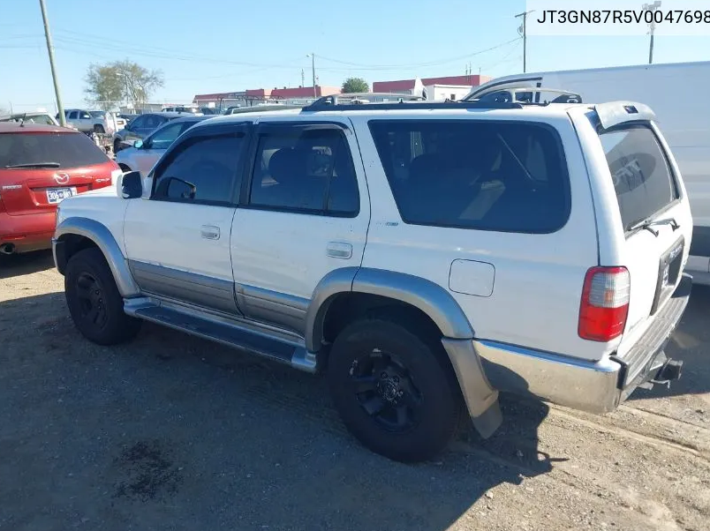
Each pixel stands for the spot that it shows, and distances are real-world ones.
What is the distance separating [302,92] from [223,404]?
1859 inches

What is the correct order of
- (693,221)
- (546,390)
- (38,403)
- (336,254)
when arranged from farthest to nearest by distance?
(693,221) > (38,403) > (336,254) > (546,390)

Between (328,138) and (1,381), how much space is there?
309 centimetres

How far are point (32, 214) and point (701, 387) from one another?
266 inches

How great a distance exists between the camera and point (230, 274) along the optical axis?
3716 mm

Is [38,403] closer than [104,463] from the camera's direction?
No

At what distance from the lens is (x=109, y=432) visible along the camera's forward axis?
354 cm

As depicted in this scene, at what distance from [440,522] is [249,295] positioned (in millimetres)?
1764

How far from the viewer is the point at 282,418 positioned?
3673 mm

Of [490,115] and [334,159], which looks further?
[334,159]

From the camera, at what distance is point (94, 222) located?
15.1ft

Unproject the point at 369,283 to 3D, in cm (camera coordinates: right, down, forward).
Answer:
(8, 9, 295)

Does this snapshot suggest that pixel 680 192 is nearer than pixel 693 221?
Yes

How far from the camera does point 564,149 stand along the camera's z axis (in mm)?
2498

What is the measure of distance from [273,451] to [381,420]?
673 mm

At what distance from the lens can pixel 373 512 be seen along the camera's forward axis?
281 centimetres

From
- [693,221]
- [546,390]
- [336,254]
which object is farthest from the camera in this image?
[693,221]

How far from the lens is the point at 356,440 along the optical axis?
3399mm

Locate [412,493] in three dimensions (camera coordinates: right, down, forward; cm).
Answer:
(30, 118, 294)

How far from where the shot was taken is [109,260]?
4.45m

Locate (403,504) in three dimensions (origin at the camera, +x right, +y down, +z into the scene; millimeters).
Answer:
(242, 1206, 2857)

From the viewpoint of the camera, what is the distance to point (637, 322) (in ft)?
8.88

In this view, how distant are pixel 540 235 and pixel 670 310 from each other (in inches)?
51.0
